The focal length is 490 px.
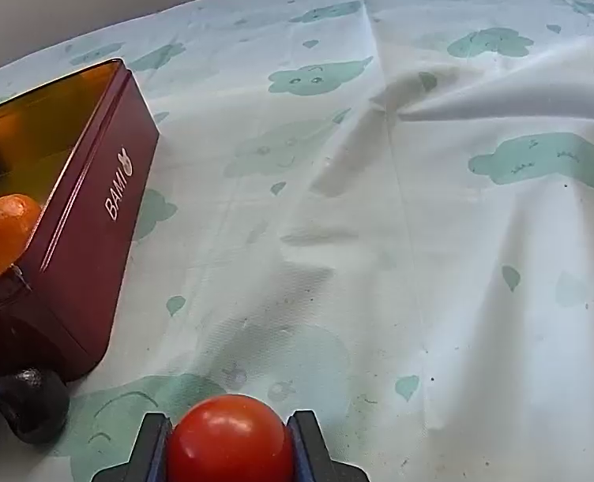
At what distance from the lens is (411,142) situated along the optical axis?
0.700 feet

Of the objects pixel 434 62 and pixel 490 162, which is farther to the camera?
pixel 434 62

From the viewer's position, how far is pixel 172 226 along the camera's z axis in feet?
0.677

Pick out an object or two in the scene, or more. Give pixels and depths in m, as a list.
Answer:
- tin [89,256]: 0.165 m
- red tomato [231,458]: 0.095 m

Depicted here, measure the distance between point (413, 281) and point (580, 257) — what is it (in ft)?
0.193

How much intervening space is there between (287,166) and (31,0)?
65.4cm

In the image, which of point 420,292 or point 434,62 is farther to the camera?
point 434,62

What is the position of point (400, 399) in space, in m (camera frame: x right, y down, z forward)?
(0.029, 0.042, 0.126)

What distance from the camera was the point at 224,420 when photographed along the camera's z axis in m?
0.101

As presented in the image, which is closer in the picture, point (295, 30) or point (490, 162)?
point (490, 162)

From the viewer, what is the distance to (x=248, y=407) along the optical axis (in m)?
0.106

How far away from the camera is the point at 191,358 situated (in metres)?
0.151

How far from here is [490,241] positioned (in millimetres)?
160

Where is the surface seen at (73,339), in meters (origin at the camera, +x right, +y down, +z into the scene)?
(-0.075, 0.032, 0.148)

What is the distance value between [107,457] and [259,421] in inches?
2.41

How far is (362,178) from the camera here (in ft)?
0.648

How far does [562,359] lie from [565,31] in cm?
28.3

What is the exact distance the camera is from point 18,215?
0.194m
